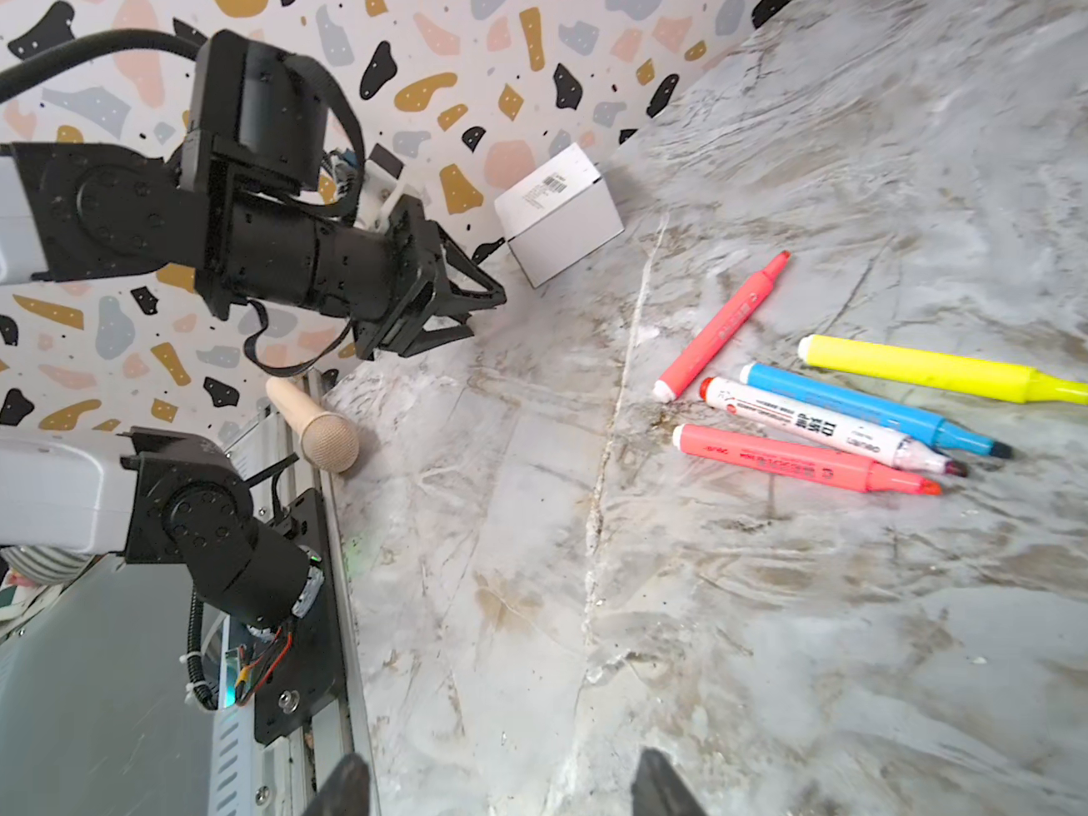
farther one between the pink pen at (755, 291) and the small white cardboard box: small white cardboard box
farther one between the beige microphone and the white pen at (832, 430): beige microphone
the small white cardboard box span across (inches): 3.5
